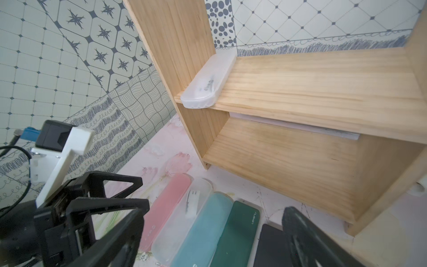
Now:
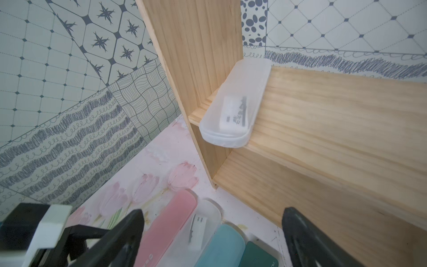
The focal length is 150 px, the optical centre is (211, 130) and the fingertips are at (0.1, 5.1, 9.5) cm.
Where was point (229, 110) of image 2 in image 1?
[201, 84]
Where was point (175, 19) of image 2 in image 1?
[157, 25]
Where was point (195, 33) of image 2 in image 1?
[173, 34]
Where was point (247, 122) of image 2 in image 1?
[213, 88]
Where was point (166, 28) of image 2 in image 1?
[151, 31]
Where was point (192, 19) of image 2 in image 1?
[169, 24]
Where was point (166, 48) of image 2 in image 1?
[152, 43]
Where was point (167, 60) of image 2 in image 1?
[153, 53]
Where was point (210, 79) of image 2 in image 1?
[189, 70]
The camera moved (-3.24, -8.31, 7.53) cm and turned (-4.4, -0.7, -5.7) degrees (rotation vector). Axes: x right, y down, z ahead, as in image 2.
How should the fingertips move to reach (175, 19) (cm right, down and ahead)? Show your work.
Same point in image 1: (157, 25)
Lens distortion: small, but non-square pixels can throw off triangulation
Depth by eye ~ 19.3 cm
Right of the camera ~ -4.6 cm
Down from the camera ~ -13.4 cm
Offset = (right, down, depth) - fingertips = (-4.6, -13.4, 19.3) - (0.1, 5.1, 9.5) = (-4.7, -18.5, 9.8) cm
Would closing now pinch that exact spot? no
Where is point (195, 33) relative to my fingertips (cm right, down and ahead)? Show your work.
Same point in image 1: (173, 34)
Lens distortion: small, but non-square pixels can throw off triangulation
Depth by eye ~ 22.3 cm
Right of the camera ~ -2.3 cm
Down from the camera ~ -13.5 cm
Offset = (right, down, depth) - fingertips = (-2.3, -13.5, 22.3) - (0.1, 5.1, 9.5) = (-2.4, -18.6, 12.8) cm
Would closing now pinch that exact spot? no
